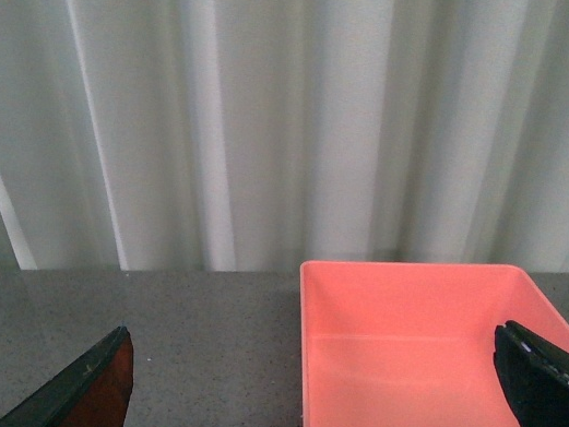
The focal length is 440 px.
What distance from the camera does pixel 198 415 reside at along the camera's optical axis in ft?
1.407

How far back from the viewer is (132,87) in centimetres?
55.8

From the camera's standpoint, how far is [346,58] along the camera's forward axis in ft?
1.730

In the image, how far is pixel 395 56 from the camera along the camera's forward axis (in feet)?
1.754

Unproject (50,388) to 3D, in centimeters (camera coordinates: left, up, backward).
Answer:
(4.1, -3.1, -7.4)

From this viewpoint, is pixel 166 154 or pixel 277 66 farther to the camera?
pixel 166 154

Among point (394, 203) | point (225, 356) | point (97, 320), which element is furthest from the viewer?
point (394, 203)

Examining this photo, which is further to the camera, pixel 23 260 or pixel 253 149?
pixel 23 260

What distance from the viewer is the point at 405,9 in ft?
1.680

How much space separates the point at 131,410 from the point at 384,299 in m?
0.306

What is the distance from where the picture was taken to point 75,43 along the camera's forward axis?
1.654ft

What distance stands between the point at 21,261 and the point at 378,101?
0.581m

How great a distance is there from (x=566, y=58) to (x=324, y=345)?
459 mm

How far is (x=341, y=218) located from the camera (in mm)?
632

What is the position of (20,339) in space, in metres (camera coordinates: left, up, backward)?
(0.335, -0.159, -0.528)

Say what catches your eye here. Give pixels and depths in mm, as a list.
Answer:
- bin (412, 386): 463 mm

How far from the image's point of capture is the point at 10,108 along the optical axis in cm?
56.3

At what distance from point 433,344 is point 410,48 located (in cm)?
35.9
